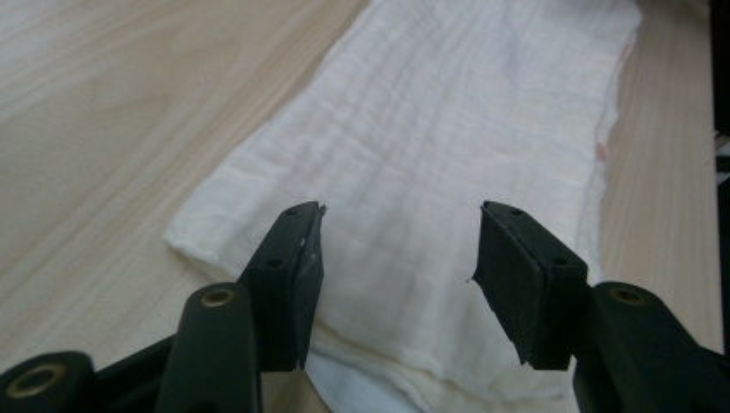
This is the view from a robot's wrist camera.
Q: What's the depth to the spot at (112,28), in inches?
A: About 6 in.
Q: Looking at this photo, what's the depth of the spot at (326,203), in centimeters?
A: Maybe 13 cm.
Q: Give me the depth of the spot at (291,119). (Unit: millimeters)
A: Close to 147 mm.
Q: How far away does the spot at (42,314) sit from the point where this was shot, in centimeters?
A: Somewhere near 10 cm.
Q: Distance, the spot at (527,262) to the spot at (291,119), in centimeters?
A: Roughly 11 cm in a straight line.
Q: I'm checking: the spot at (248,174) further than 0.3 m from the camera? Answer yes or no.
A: No
